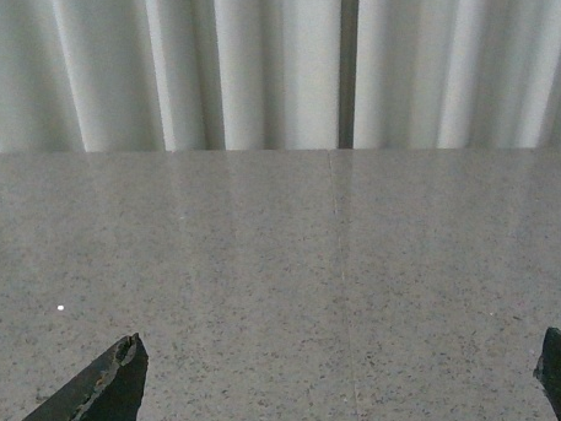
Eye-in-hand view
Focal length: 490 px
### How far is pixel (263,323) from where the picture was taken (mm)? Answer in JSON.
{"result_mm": 352}

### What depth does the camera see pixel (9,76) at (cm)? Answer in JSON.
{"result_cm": 66.7}

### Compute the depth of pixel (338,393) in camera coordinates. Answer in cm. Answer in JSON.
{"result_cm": 29.2}

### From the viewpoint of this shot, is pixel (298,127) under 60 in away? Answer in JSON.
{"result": true}

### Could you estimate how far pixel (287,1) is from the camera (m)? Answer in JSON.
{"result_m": 0.622}

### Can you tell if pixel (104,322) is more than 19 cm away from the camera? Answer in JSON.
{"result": true}

